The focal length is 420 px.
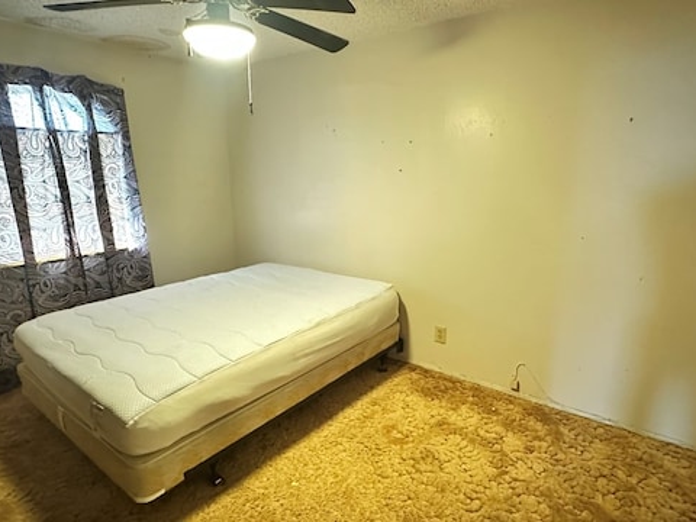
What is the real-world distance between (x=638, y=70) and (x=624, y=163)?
431 mm

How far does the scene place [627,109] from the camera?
6.54ft

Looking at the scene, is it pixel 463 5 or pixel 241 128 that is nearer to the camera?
pixel 463 5

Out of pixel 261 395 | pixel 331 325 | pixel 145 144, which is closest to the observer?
pixel 261 395

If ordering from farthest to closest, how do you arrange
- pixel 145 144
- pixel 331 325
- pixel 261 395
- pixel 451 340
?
pixel 145 144
pixel 451 340
pixel 331 325
pixel 261 395

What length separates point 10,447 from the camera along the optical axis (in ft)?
7.20

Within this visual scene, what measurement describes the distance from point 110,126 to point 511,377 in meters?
3.19

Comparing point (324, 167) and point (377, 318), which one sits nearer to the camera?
point (377, 318)

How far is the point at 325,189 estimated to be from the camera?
3268 mm

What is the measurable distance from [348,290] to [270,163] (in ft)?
4.82

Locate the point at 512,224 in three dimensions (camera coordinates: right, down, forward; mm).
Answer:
(964, -216, 2416)

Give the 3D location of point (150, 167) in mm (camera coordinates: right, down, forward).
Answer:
(-1543, -734, 3388)

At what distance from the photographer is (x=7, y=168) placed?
260cm

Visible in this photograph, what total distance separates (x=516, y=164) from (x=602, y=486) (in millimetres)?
1646

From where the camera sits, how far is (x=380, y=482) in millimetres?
1892

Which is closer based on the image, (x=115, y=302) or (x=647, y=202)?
(x=647, y=202)

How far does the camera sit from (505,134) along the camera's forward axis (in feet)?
7.76

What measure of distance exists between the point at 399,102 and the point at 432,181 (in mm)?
575

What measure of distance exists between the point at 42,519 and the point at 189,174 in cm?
260

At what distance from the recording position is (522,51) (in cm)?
225

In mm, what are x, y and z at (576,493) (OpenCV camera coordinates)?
(998, 1014, 1790)

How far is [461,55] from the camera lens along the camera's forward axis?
8.04 feet

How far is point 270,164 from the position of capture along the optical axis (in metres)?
3.60
